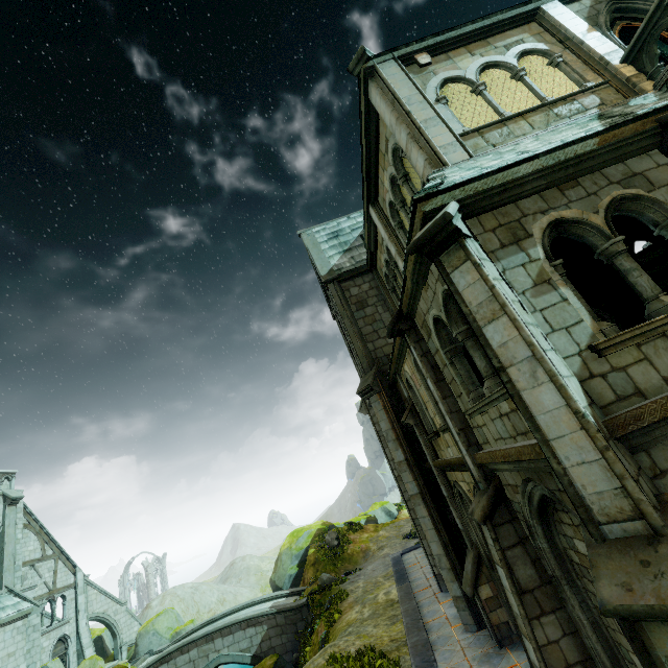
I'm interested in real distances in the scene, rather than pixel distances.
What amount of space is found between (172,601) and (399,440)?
60870 mm

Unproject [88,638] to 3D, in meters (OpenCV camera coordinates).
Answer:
(-18.43, 22.82, 25.05)

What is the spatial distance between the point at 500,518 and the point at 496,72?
9.85 meters

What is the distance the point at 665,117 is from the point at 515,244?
285 centimetres

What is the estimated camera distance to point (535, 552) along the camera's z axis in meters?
5.93

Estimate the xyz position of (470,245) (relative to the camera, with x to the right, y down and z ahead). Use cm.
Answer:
(180, -116, 441)

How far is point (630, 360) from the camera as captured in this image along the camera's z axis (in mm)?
3980

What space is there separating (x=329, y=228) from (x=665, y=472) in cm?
1825

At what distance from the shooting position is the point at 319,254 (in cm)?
1811

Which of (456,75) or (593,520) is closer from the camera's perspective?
(593,520)

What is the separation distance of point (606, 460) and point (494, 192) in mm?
3660

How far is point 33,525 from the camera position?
2466 centimetres

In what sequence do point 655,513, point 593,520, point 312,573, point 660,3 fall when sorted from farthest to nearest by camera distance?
point 312,573 → point 660,3 → point 593,520 → point 655,513

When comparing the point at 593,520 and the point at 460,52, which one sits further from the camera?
the point at 460,52

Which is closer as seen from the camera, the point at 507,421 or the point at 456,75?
the point at 507,421

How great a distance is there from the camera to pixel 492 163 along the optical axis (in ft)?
18.4

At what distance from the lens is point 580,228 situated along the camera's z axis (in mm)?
4852

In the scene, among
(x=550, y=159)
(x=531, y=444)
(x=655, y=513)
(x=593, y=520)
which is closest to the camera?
(x=655, y=513)

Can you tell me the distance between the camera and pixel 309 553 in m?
26.8

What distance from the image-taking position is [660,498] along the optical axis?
3.22 m

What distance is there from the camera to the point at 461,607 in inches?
429

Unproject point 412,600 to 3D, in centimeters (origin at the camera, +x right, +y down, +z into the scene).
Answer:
(336, 1138, 1425)

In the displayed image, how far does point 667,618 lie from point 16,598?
93.4ft
